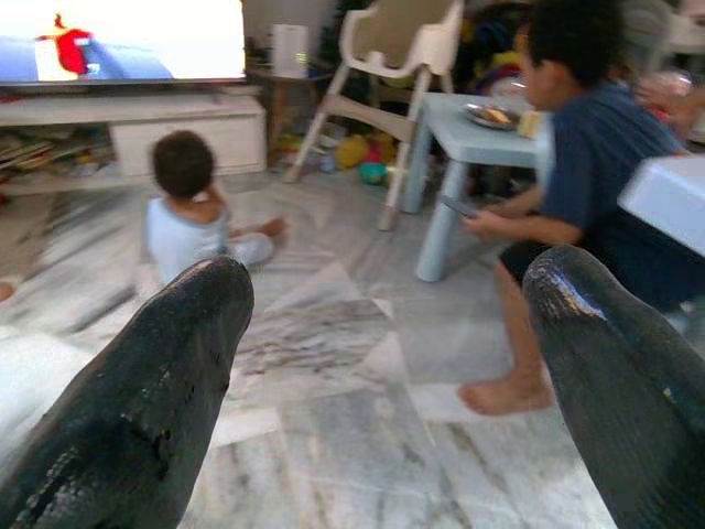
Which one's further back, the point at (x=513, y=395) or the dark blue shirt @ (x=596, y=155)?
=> The point at (x=513, y=395).
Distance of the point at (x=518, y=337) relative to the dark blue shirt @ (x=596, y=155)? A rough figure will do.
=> Approx. 39 centimeters.
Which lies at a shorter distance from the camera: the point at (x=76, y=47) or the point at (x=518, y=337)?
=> The point at (x=518, y=337).
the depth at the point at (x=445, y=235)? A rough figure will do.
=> Approx. 130 centimeters.
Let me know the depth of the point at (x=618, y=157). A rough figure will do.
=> Approx. 80 centimeters.
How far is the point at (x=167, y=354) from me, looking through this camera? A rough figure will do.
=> Approx. 7 centimeters.
